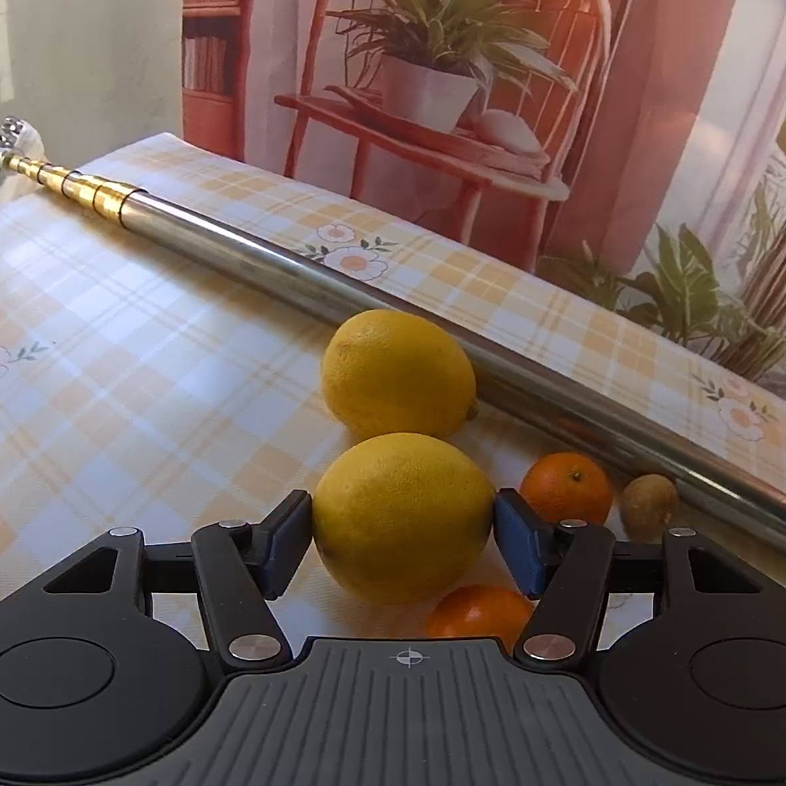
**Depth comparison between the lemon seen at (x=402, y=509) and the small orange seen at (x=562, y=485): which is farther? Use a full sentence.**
As for the lemon seen at (x=402, y=509) and the small orange seen at (x=562, y=485), the farther away is the small orange.

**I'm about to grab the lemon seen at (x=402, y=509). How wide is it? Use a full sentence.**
A gripper closing on the lemon seen at (x=402, y=509) needs an opening of about 48 millimetres.

